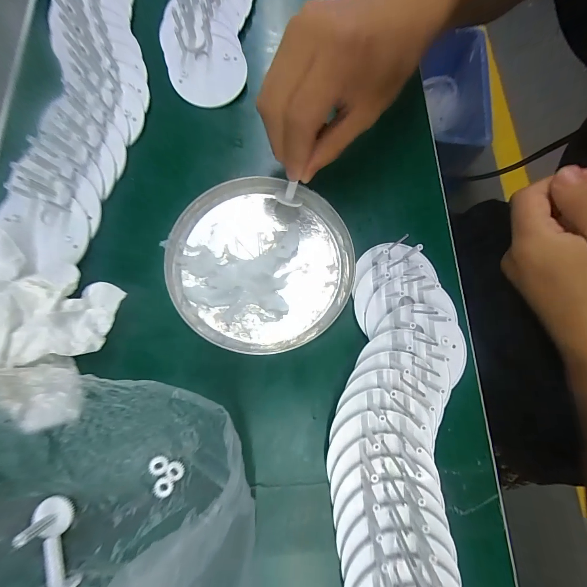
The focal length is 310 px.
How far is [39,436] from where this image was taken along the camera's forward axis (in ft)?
0.539

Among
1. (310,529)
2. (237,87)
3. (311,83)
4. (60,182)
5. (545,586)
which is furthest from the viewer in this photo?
(545,586)

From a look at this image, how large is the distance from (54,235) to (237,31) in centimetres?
23.1

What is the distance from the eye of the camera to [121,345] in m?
0.205

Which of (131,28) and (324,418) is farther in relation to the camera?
(131,28)

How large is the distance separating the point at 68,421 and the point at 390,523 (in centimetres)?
18.5

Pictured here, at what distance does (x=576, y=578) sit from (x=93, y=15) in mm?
1308

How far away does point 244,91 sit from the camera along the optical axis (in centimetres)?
26.5

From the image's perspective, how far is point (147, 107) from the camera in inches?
9.67

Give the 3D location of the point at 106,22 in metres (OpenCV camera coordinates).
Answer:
(-0.154, -0.224, 0.256)

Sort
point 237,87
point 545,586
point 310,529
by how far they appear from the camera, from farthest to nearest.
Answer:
point 545,586 > point 237,87 > point 310,529

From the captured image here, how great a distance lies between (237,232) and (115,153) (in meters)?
0.107

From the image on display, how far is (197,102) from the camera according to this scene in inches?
10.06

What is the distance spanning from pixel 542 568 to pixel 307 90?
1154mm

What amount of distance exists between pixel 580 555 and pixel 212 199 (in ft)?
3.844

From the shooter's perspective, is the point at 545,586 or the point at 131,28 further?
the point at 545,586

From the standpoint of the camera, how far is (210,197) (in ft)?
0.750

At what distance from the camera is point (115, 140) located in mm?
230

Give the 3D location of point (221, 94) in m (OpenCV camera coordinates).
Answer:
(-0.060, -0.165, 0.258)

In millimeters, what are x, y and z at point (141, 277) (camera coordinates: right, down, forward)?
(-106, -11, 215)

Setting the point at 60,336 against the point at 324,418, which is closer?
the point at 60,336

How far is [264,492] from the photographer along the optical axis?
185mm

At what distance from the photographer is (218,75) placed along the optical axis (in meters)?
0.258
